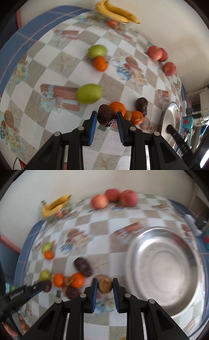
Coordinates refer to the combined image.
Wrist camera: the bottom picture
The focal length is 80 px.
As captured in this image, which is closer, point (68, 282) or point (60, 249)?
point (68, 282)

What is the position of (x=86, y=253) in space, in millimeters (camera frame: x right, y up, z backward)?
(-48, 18, -219)

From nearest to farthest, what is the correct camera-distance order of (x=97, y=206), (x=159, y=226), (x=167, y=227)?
(x=159, y=226), (x=167, y=227), (x=97, y=206)

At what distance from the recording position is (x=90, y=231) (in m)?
0.243

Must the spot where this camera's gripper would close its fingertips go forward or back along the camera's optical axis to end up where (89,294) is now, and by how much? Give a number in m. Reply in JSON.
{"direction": "back", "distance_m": 0.052}

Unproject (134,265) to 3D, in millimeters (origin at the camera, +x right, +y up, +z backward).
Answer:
(66, -12, -167)

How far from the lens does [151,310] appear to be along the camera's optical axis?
1.98 inches

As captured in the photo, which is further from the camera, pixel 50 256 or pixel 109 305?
pixel 50 256

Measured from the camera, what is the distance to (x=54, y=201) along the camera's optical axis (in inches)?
11.00

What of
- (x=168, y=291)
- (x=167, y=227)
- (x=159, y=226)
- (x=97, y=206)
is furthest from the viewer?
(x=97, y=206)

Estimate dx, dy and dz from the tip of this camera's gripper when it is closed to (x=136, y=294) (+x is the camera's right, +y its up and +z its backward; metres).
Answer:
(0.059, -0.027, -0.002)

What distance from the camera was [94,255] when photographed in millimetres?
210

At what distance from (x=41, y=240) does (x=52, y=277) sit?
0.808 feet

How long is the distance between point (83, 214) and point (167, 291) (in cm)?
39.1

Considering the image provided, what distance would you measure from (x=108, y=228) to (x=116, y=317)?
240 mm

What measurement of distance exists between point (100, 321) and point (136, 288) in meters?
0.110

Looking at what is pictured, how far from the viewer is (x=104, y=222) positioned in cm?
24.2

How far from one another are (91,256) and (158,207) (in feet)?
1.169

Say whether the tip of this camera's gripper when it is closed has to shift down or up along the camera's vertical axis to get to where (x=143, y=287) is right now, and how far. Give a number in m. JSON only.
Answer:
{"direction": "down", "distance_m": 0.024}

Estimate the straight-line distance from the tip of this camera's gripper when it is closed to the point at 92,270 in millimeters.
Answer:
74

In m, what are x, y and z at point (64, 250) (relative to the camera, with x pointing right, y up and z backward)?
(-0.134, 0.031, -0.244)

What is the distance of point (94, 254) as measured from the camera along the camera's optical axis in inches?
8.36

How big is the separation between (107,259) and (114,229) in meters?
0.094

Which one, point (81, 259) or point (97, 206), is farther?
point (97, 206)

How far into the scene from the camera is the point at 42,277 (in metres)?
0.186

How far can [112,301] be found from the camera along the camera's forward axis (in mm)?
158

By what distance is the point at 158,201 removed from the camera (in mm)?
248
